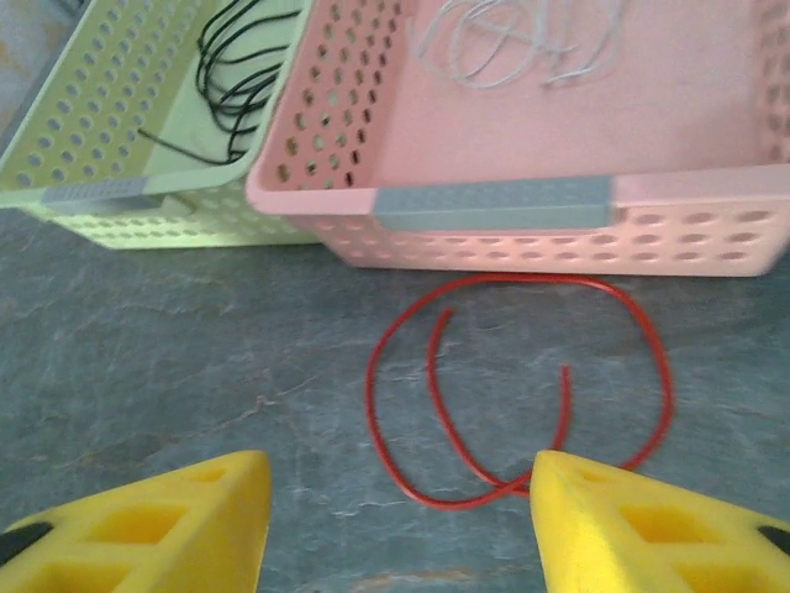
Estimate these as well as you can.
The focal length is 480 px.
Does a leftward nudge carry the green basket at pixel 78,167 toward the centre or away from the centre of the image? Away from the centre
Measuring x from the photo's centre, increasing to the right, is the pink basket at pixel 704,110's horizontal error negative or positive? Positive
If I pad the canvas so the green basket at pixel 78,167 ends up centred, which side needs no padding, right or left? Right
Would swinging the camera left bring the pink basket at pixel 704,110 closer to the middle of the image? No
